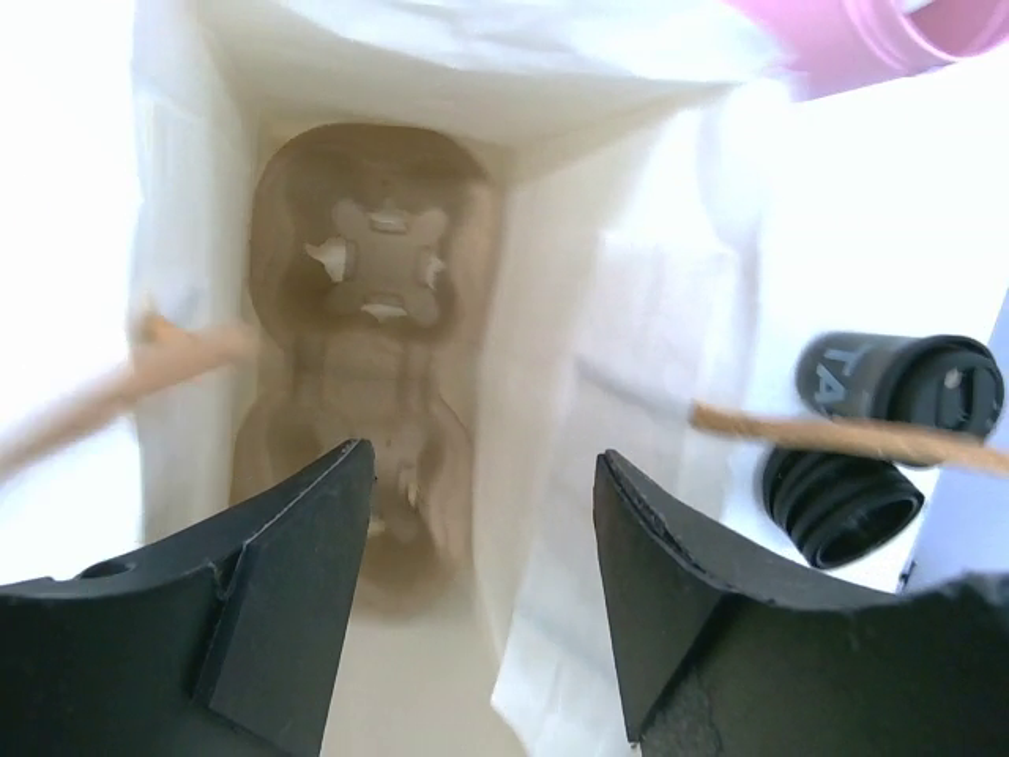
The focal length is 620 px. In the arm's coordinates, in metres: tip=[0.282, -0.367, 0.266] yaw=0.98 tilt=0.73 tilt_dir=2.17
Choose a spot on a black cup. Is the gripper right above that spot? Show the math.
Black cup: at (937, 382)
Going straight down, the gripper lands at: (371, 331)
Offset right in the image ≈ 0.323 m
Offset up in the image ≈ -0.028 m
Image right, in the arm's axes = (cos(yaw), sin(yaw)) = (cos(0.98), sin(0.98)) = (0.557, 0.830)
Image up, in the arm's axes = (-sin(yaw), cos(yaw)) = (-0.830, 0.557)
Move = offset right × image right + offset up × image up = 0.323 × (0.557, 0.830) + (-0.028) × (-0.830, 0.557) = (0.203, 0.252) m
Goal = tip + move = (0.282, -0.367) + (0.203, 0.252) = (0.485, -0.115) m
Distance to move = √(0.203² + 0.252²) = 0.324 m
Lined up (within 0.02 m)? 0.324 ≥ 0.02, so no
